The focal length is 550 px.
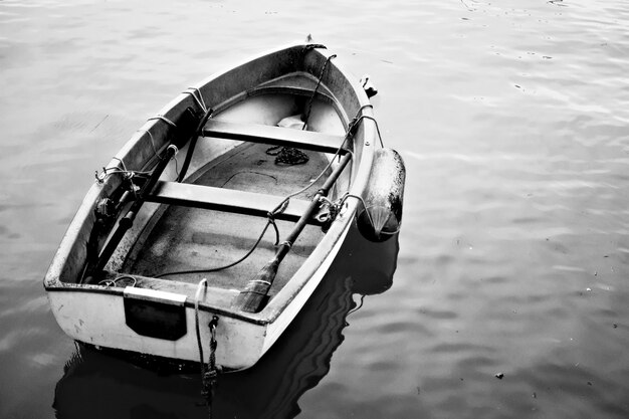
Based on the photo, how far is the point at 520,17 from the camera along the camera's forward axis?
36.7 feet

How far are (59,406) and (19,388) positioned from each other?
14.1 inches

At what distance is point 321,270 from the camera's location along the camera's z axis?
4.20m

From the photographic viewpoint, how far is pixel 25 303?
461 cm

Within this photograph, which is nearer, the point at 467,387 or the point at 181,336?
the point at 181,336

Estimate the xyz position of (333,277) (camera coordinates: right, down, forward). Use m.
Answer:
(0.17, 0.63, 5.11)

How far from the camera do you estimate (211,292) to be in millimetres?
3871

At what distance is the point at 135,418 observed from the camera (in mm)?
3740

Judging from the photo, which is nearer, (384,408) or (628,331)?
(384,408)

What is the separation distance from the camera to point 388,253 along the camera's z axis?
5.45 m

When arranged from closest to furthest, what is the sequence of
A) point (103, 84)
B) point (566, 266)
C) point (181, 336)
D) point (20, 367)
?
point (181, 336)
point (20, 367)
point (566, 266)
point (103, 84)

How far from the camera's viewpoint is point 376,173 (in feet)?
17.2

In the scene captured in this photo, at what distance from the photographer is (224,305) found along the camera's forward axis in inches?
151

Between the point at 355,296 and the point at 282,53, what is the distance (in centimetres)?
336

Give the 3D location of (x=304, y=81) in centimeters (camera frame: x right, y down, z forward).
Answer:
(-12, -160, 693)

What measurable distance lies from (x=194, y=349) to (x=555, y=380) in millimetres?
2723

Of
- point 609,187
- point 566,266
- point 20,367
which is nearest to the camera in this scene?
point 20,367

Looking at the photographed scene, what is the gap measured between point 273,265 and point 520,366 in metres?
2.13

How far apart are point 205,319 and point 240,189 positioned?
8.36 feet

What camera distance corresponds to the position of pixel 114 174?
454cm

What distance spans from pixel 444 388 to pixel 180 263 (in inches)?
91.4

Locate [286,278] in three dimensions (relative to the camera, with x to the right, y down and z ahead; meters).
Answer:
(-0.22, 0.56, 4.49)

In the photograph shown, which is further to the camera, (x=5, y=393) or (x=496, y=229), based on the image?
(x=496, y=229)
